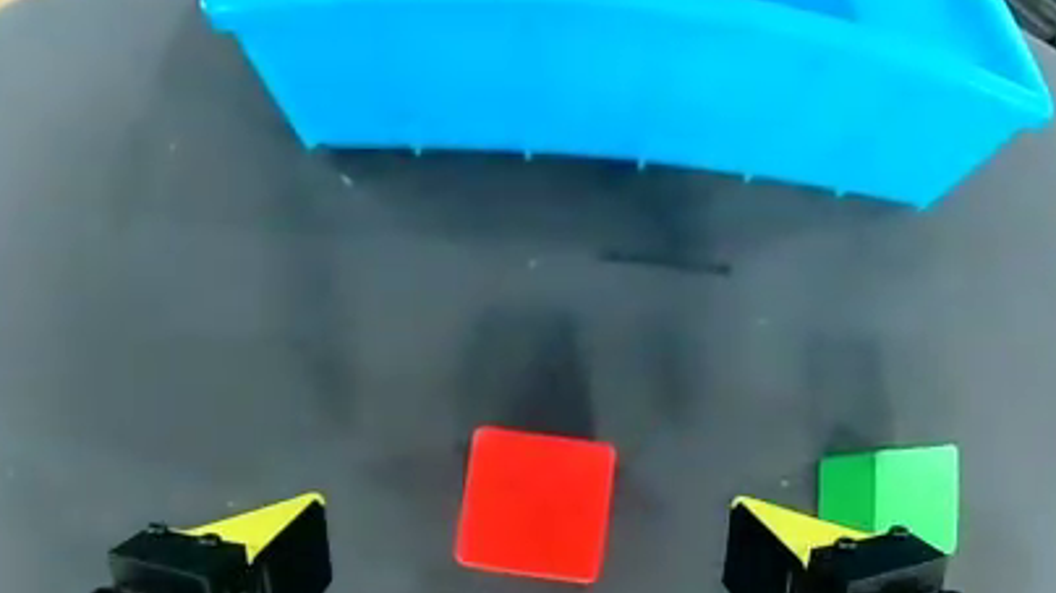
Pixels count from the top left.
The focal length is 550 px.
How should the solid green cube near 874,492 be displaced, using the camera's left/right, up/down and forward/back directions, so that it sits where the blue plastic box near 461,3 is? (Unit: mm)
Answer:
97 to the left, 106 up, 8 back
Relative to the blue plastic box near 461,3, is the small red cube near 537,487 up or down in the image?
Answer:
down
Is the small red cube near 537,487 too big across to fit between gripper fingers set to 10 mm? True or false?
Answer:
True.
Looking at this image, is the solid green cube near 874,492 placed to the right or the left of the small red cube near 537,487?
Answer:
right
